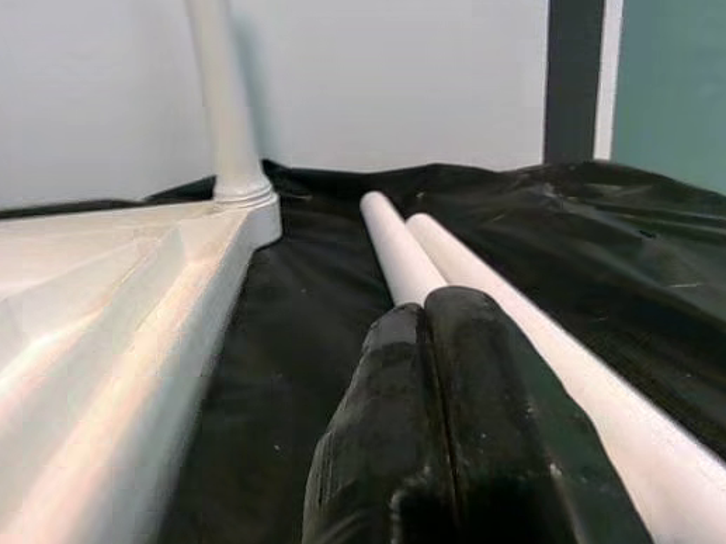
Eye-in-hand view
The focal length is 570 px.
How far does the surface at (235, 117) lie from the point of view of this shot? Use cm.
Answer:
44.4
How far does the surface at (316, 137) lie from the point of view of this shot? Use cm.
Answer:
67.6
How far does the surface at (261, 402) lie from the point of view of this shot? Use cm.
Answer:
26.8
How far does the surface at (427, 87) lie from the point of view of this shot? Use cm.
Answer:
67.3
